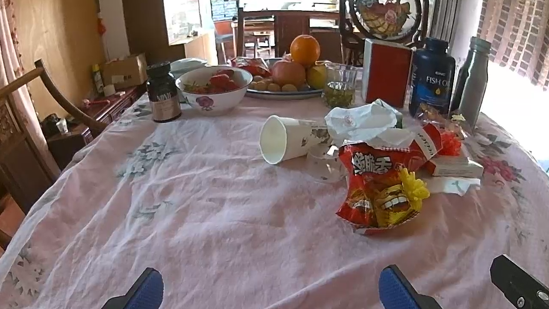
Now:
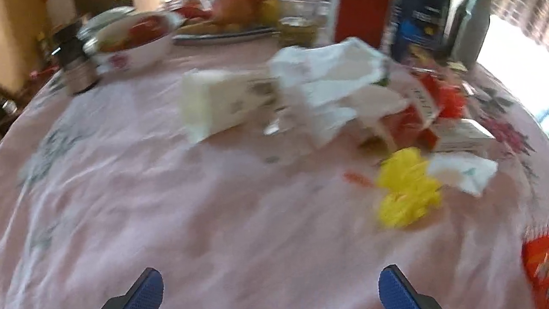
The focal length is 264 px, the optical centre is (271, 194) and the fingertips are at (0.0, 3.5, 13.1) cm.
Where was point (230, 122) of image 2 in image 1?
[299, 152]
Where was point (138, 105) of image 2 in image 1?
[222, 136]
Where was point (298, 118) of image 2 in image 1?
[343, 152]
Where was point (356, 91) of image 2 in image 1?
[379, 134]
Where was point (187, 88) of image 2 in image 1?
[270, 127]
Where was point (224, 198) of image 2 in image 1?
[292, 197]
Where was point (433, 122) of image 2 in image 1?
[433, 156]
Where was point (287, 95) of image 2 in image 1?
[337, 138]
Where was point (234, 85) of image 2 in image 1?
[302, 128]
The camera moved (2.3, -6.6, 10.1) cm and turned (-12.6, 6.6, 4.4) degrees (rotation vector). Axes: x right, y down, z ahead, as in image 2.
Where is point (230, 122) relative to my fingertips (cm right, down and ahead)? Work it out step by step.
Match in image 1: (299, 152)
Lens distortion: small
Without the rotation = (299, 152) rotated by (12.6, -6.6, -4.4) degrees = (263, 89)
Disparity in x = 263 - 230 = 33 px
Pixels from centre = 263 - 271 = -8 px
Depth = (focal length · move right - pixels from centre · move ahead) / disparity = (264 · 2.3 - (-8) · 10.1) / 33 = (607.2 - (-80.8)) / 33 = 688 / 33 = 20.8 cm
Right of the camera ≈ -3.4 cm
Down from the camera ≈ -5.9 cm
Offset = (right, down, depth) - fingertips = (-3.4, -5.9, 20.8) - (0.0, 3.5, 13.1) = (-3.4, -9.4, 7.7) cm
Between the fingers? no
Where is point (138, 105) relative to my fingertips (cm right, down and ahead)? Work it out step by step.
Match in image 1: (222, 136)
Lens distortion: too large to triangulate
Depth by eye ≈ 27.0 cm
Right of the camera ≈ -15.8 cm
Down from the camera ≈ -10.5 cm
Offset = (right, down, depth) - fingertips = (-15.8, -10.5, 27.0) - (0.0, 3.5, 13.1) = (-15.8, -14.0, 13.9) cm
Between the fingers? no
